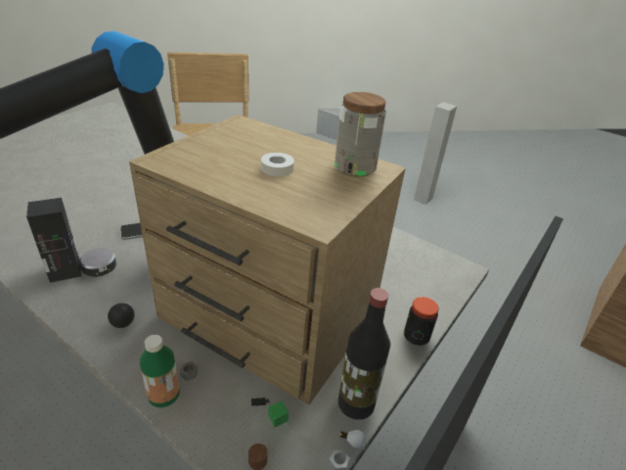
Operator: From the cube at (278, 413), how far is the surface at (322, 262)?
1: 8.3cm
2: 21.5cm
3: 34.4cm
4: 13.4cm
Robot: 3: 34.4cm
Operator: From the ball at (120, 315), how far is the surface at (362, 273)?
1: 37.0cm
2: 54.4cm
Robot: 2: 54.4cm
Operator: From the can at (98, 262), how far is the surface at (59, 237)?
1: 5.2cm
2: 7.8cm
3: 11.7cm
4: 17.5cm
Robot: 3: 11.7cm
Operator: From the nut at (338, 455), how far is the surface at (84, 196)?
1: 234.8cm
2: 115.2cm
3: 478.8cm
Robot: 2: 115.2cm
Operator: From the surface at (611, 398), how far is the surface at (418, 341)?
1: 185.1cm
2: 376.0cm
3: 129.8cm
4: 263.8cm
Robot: 3: 129.8cm
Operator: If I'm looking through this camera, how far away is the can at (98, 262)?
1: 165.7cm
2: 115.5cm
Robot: 2: 115.5cm
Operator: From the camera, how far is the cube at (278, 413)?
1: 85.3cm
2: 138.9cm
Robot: 1: 85.3cm
